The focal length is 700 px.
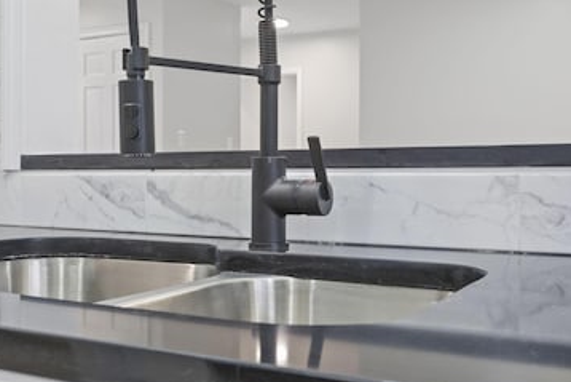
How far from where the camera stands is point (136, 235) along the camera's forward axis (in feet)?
4.22

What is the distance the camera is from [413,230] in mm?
1077

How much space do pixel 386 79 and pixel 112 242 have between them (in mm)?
4673

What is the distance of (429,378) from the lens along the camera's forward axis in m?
0.40

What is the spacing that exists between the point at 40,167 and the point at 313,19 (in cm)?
572

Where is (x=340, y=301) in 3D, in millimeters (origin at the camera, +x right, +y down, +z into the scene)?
(76, 153, 971)

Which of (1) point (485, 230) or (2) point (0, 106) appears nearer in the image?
(1) point (485, 230)

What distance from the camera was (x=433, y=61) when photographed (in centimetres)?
548

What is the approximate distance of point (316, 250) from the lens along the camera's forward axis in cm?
106

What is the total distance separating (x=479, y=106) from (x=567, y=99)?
24.3 inches

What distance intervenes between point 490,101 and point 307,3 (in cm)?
194

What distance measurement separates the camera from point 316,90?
749cm

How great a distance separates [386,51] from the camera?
5.65 metres

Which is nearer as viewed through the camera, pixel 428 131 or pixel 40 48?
pixel 40 48

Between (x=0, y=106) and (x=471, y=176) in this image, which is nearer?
(x=471, y=176)

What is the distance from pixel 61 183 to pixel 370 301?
2.43ft

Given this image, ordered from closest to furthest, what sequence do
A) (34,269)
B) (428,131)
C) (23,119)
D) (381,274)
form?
(381,274)
(34,269)
(23,119)
(428,131)

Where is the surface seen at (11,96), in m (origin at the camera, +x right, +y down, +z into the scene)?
(-0.57, -0.20, 1.45)

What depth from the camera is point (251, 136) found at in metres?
7.08

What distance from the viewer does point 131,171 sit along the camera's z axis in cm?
134

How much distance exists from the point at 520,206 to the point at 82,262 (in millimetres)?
748

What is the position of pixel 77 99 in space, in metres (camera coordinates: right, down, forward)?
(-0.47, -0.21, 1.58)

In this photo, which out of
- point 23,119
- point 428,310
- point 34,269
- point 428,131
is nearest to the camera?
point 428,310
